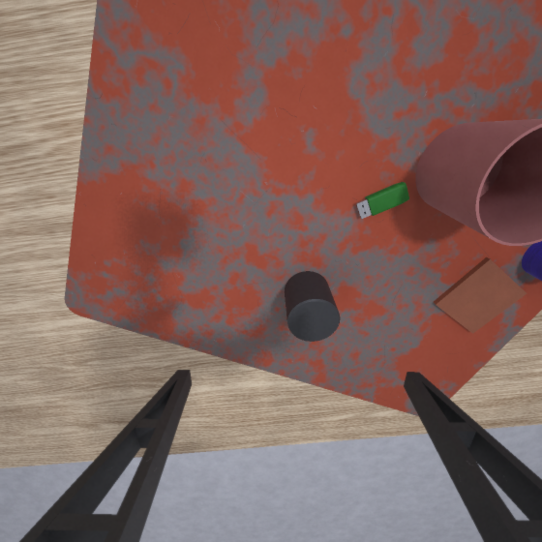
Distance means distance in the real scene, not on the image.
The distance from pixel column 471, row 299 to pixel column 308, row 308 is 18 cm.
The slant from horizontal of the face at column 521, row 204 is 89°.
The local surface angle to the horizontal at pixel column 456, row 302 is 0°.
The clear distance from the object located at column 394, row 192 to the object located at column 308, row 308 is 6 cm.
